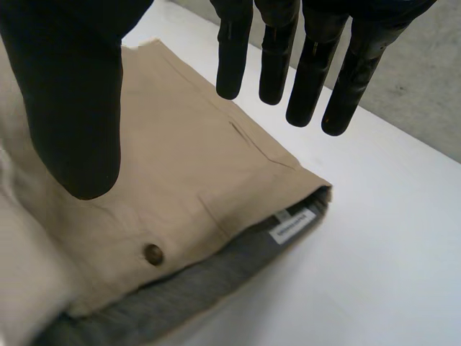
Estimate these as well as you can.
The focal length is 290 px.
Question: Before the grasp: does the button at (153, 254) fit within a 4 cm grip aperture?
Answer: Yes.

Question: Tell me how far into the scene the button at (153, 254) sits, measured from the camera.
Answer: 247 mm.

